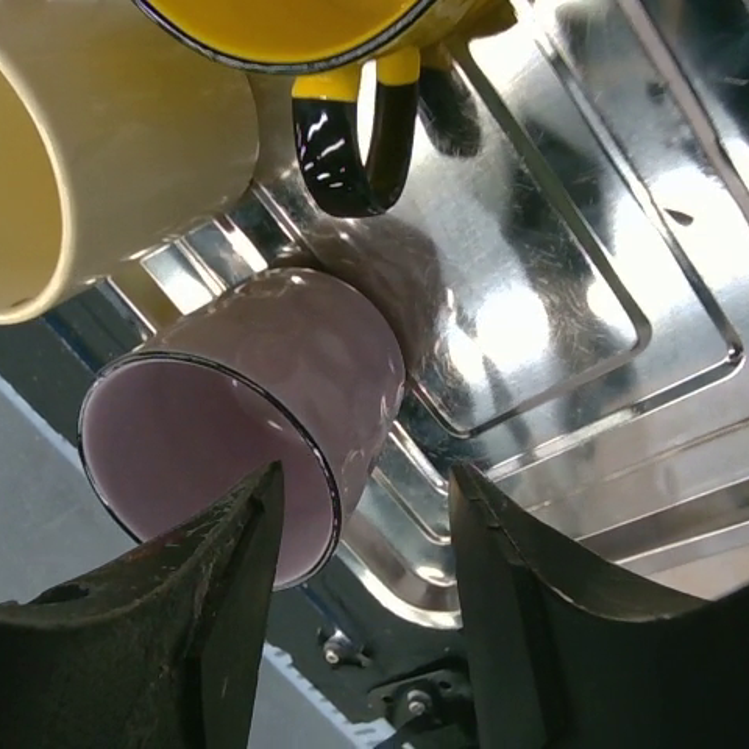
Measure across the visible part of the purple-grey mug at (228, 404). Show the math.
Real size ~ 8.1 cm
Endpoints: (121, 358), (372, 466)
Size in the image = sqrt((372 - 121)**2 + (466 - 358)**2) = 273 px
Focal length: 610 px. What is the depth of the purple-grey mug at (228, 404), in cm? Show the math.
Depth = focal length * real size / size in the image = 610 * 8.1 / 273 = 18.1 cm
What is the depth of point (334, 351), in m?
0.191
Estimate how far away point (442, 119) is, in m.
0.196
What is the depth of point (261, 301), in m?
0.194
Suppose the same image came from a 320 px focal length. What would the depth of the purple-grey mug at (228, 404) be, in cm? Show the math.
Depth = focal length * real size / size in the image = 320 * 8.1 / 273 = 9.5 cm
